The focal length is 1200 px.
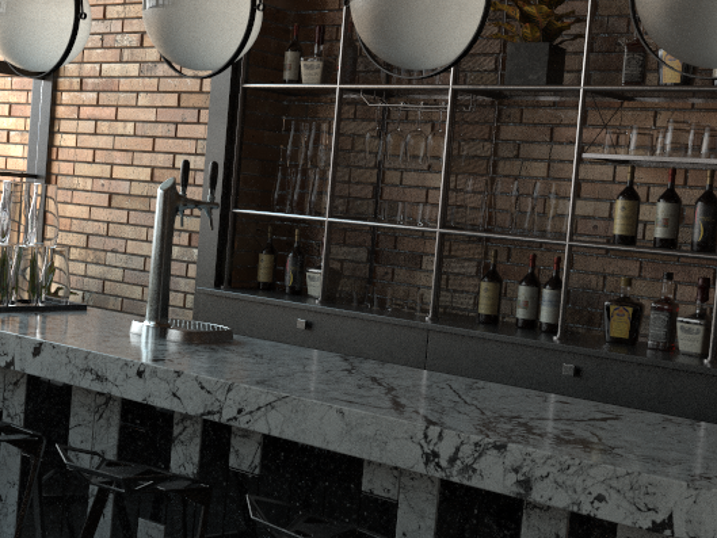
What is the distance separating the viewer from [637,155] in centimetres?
438

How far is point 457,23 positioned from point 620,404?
74.5 inches

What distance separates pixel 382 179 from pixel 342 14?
0.81 metres

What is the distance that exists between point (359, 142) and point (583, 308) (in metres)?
1.21

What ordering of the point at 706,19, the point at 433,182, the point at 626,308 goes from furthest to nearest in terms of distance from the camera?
the point at 433,182 > the point at 626,308 > the point at 706,19

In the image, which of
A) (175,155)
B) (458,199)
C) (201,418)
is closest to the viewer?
(201,418)

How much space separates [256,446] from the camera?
119 inches

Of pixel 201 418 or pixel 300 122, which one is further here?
pixel 300 122

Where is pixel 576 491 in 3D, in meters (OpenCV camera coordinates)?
(0.41, 0.42, 2.29)

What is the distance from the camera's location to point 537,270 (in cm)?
497

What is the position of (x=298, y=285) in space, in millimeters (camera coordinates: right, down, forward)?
(-270, 73, 5399)

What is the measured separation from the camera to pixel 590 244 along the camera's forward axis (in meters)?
4.43

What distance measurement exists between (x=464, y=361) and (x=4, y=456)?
1783 millimetres

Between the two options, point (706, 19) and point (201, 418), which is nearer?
point (706, 19)

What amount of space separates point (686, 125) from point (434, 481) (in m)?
2.14

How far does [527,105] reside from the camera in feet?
16.4

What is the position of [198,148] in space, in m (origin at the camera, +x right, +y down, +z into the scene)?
(-0.74, -0.56, 5.54)

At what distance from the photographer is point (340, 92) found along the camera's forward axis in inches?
201

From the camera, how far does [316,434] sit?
2659mm

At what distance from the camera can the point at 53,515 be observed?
3502 mm

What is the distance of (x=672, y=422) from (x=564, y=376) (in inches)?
60.3

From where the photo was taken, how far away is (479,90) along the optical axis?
15.5 feet

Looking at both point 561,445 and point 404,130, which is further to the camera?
point 404,130
